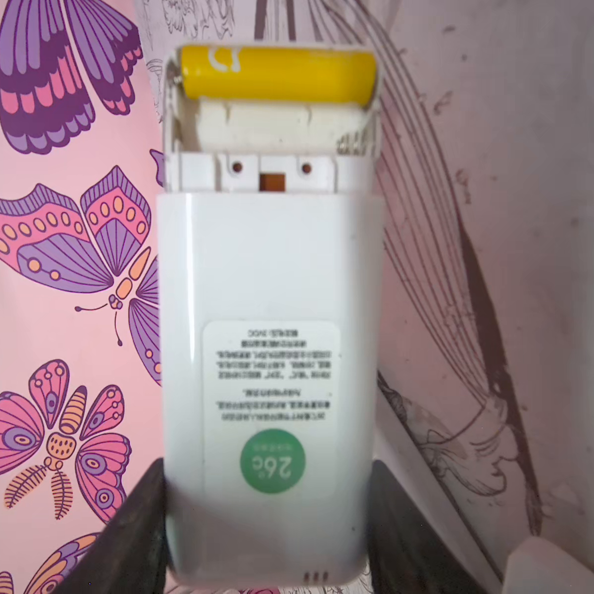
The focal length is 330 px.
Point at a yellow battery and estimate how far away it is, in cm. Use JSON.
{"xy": [257, 73], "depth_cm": 7.5}
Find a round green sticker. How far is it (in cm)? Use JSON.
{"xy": [273, 454], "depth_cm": 7.9}
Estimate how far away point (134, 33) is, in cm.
38.2
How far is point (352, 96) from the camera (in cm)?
7.7
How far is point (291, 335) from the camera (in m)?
0.077
